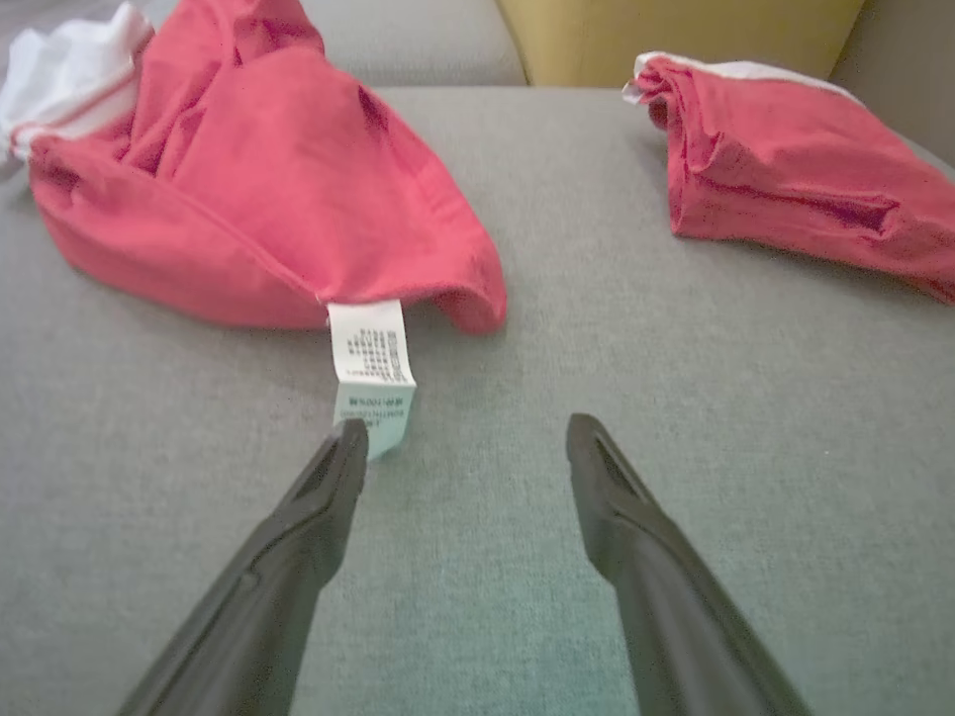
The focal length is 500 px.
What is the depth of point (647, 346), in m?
0.208
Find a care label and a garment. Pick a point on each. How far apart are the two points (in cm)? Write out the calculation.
Care label: pixel (367, 328), depth ≈ 16.7 cm
Garment: pixel (794, 176), depth ≈ 22.2 cm
Offset across the image ≈ 19.8 cm
Depth offset = 22.2 − 16.7 = 5.5 cm
Straight-line distance = √(offset across the image² + depth offset²) = √(19.8² + 5.5²) = 20.5 cm
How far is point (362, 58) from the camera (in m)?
0.551
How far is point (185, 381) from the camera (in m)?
0.195
